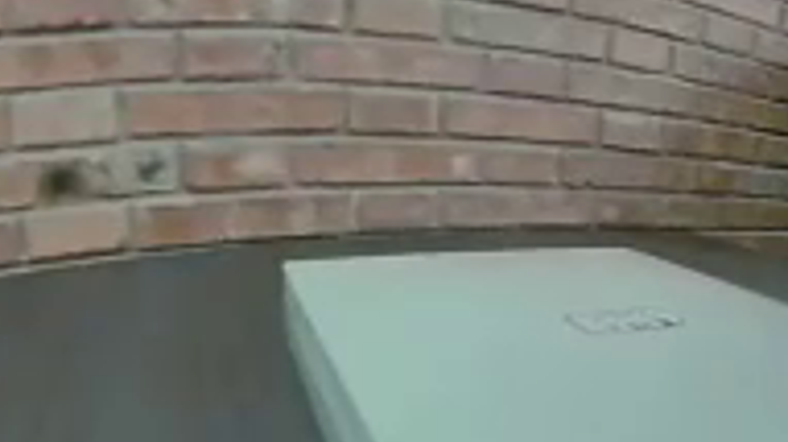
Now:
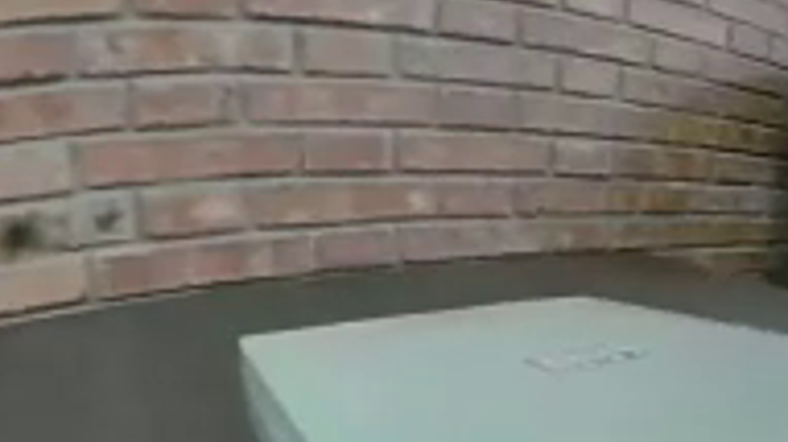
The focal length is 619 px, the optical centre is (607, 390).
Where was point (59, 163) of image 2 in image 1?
[105, 110]
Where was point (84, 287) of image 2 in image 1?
[124, 235]
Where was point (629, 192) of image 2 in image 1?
[675, 169]
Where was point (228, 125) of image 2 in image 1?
[276, 81]
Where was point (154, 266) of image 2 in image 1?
[195, 218]
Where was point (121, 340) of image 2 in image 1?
[158, 290]
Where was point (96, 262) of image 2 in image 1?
[138, 211]
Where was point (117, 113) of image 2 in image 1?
[165, 63]
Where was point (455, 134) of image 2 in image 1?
[504, 102]
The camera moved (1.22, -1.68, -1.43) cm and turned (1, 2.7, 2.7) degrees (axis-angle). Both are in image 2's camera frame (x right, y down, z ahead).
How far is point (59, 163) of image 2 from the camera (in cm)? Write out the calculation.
Same point in image 1: (105, 110)
Lens distortion: too large to triangulate
Estimated depth ≈ 49.3 cm
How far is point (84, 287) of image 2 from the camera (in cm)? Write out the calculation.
Same point in image 1: (124, 235)
Lens distortion: too large to triangulate
Estimated depth ≈ 54.6 cm
